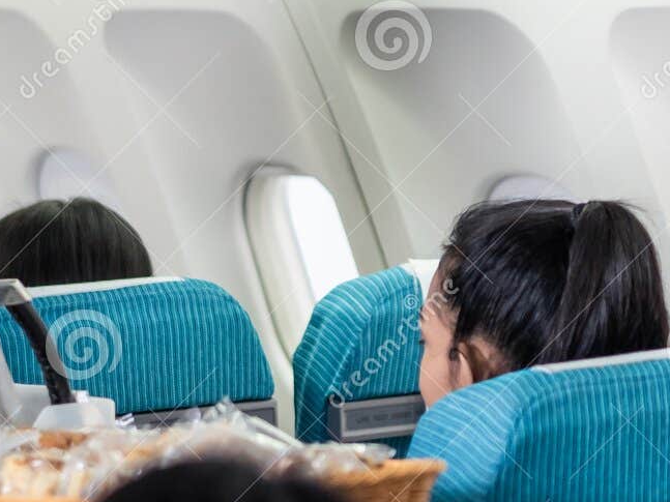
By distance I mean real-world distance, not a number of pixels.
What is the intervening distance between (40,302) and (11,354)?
0.19 metres

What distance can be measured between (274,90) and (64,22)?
0.88 metres

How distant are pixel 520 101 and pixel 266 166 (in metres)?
1.57

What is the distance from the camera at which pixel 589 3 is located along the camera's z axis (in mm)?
5199

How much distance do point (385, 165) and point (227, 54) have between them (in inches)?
29.4

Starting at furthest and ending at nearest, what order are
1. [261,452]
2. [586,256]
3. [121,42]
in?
1. [121,42]
2. [586,256]
3. [261,452]

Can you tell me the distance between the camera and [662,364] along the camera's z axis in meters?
2.07

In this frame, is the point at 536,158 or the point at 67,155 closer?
the point at 536,158

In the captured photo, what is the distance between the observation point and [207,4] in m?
6.46

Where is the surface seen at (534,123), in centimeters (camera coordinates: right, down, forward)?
(64, -41, 561)

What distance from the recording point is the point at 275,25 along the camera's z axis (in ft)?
21.2

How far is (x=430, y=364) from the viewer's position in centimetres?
299

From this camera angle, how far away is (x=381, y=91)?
636 cm

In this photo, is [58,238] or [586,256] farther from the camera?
[58,238]

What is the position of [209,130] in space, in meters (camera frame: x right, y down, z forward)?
(-0.49, -0.47, 6.83)

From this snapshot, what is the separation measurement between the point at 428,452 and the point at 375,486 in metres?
0.35

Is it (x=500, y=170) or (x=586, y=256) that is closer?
(x=586, y=256)

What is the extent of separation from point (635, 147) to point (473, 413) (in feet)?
11.2

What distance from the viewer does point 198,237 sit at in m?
7.00

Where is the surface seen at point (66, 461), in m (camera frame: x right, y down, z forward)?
(-0.27, 0.21, 1.76)

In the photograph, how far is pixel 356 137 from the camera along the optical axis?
6.50 metres

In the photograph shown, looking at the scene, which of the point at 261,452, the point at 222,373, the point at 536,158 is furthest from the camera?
the point at 536,158

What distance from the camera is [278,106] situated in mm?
6601
